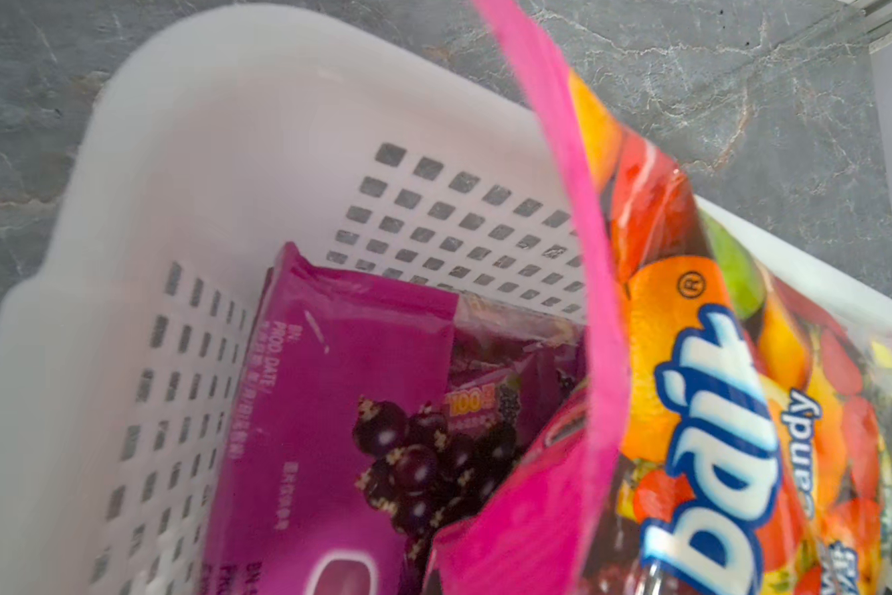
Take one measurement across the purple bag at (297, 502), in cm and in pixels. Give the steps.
True span ≈ 4.7 cm
Opposite edges: (218, 487), (390, 521)
Span in pixels = √((390 − 218)² + (521 − 487)²) = 175 px
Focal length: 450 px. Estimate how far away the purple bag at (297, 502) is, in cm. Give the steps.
Distance from the camera = focal length × true span / span in pixels = 450 × 4.7 / 175 = 12.1 cm
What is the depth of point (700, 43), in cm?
32.1
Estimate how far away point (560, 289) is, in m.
0.172
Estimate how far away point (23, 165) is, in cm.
15.3
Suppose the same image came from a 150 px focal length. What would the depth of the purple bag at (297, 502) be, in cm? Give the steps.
Distance from the camera = focal length × true span / span in pixels = 150 × 4.7 / 175 = 4.0 cm
